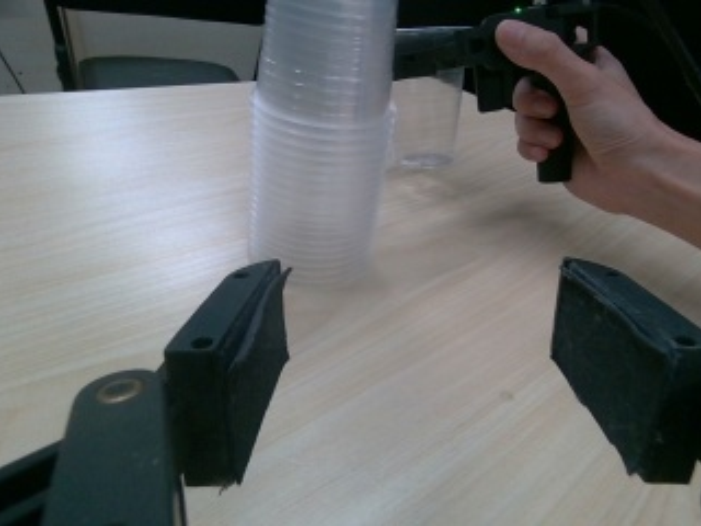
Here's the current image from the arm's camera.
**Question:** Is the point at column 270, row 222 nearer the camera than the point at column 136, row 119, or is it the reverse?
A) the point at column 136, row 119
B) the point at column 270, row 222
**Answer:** B

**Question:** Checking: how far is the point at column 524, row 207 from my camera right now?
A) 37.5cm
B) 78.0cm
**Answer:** A

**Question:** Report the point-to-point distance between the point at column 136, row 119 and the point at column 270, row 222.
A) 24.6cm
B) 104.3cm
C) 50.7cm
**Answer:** A

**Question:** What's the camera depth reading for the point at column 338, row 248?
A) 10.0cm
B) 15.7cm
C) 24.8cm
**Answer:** C

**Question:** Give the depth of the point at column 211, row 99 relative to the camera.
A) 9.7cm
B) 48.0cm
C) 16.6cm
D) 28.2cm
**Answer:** B

